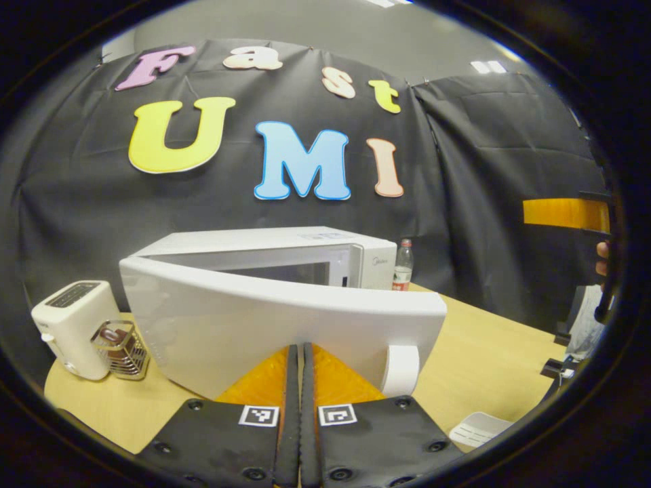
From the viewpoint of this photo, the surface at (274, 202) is 26.4 inches away.
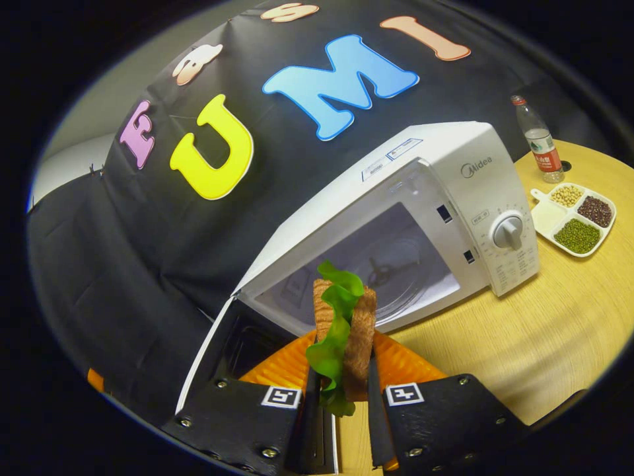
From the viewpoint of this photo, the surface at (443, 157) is 5.4 inches away.
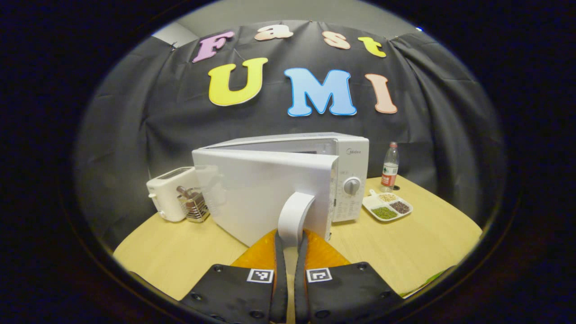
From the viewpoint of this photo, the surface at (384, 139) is 27.0 inches away.
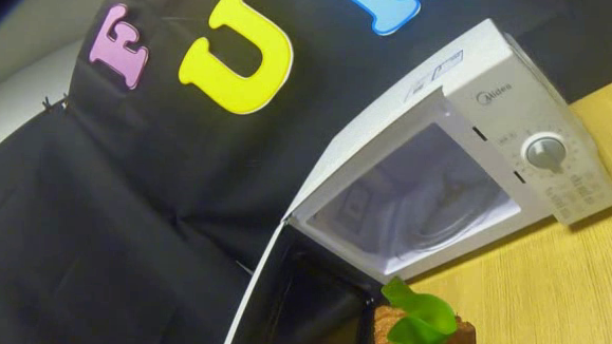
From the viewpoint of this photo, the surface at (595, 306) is 8.3 inches away.
